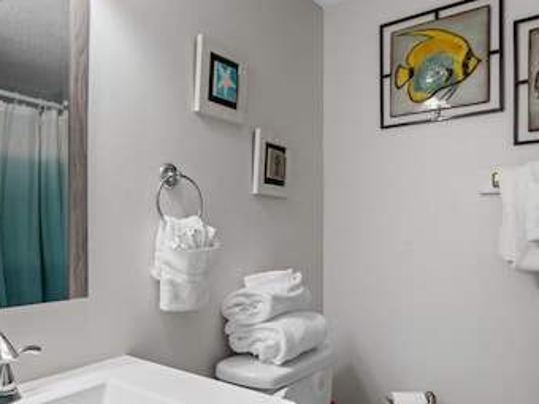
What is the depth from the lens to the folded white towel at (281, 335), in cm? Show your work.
Edge pixels: (230, 347), (327, 330)
True size across the line of sight ≈ 30.0 cm
Size in the image = sqrt((327 - 230)^2 + (347 - 330)^2) = 98 px
Focal length ≈ 440 px
Depth = focal length * true size / size in the image = 440 * 30.0 / 98 = 134.7 cm
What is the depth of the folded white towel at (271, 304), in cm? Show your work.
Edge pixels: (221, 313), (306, 286)
True size across the line of sight ≈ 28.6 cm
Size in the image = sqrt((306 - 221)^2 + (313 - 286)^2) = 89 px
Depth = focal length * true size / size in the image = 440 * 28.6 / 89 = 141.4 cm
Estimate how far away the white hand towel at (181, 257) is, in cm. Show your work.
Edge pixels: (190, 215), (179, 312)
True size across the line of sight ≈ 26.2 cm
Size in the image = sqrt((190 - 179)^2 + (312 - 215)^2) = 98 px
Depth = focal length * true size / size in the image = 440 * 26.2 / 98 = 117.6 cm
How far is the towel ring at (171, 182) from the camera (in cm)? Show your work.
Edge pixels: (164, 163), (164, 216)
True size across the line of sight ≈ 15.1 cm
Size in the image = 216 - 163 = 53 px
Depth = focal length * true size / size in the image = 440 * 15.1 / 53 = 125.4 cm
